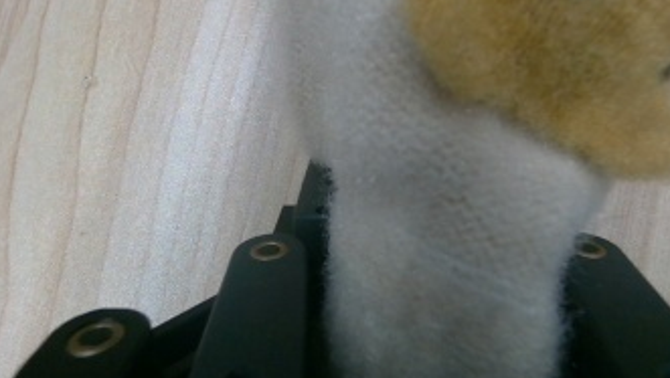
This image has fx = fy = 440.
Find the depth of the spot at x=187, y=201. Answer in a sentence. Looking through the camera, the spot at x=187, y=201 is about 11.4 cm away.
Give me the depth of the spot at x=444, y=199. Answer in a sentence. Seen from the camera, the spot at x=444, y=199 lies at a depth of 6.1 cm.
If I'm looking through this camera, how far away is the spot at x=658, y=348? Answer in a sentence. From the viewpoint of this photo, the spot at x=658, y=348 is 5.3 cm away.
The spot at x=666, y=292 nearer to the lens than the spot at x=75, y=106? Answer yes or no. yes
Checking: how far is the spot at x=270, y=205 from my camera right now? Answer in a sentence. In camera coordinates, the spot at x=270, y=205 has a depth of 11.1 cm.
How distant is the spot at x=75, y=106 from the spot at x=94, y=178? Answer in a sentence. The estimated distance from the spot at x=75, y=106 to the spot at x=94, y=178 is 2.1 cm.
